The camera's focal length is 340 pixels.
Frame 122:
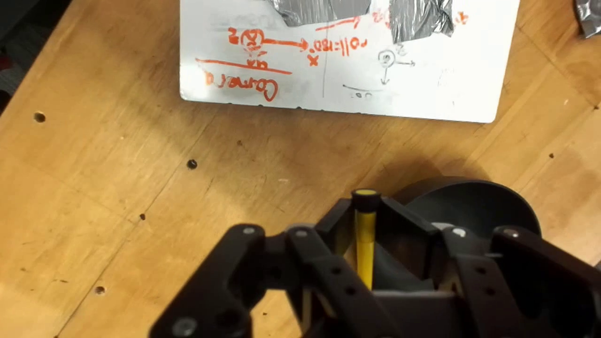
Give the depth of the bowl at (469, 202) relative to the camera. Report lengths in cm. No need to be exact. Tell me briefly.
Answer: About 36 centimetres from the camera.
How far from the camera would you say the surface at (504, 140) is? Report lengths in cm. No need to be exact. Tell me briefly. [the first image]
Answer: Somewhere near 37 centimetres.
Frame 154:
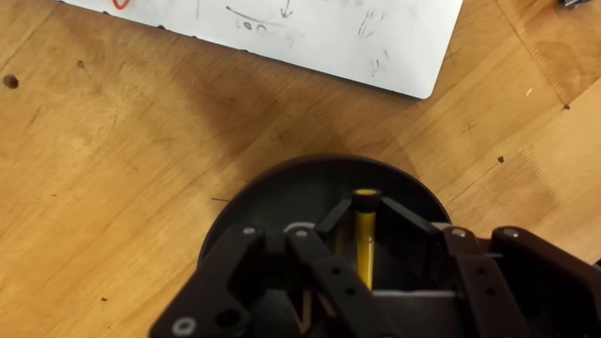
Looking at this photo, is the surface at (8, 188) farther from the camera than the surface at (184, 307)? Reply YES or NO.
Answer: YES.
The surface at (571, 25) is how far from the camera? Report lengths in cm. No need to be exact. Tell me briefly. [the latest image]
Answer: Somewhere near 27 centimetres.
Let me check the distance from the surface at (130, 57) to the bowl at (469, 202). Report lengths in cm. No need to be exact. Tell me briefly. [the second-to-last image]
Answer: Estimated: 35 centimetres.
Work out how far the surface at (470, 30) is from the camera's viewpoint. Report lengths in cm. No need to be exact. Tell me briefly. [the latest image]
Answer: Maybe 26 centimetres.
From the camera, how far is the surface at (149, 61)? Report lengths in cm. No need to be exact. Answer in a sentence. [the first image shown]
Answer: It's about 30 centimetres away.
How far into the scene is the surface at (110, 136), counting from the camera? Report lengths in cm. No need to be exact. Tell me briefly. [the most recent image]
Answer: 26 centimetres or so.
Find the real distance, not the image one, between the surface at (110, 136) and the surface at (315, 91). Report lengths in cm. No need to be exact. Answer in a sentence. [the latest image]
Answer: It comes to 16 centimetres.
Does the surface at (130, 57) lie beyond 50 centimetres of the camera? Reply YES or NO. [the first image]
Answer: NO.
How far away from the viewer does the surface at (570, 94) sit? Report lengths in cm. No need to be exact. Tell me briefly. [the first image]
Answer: 36 centimetres from the camera.
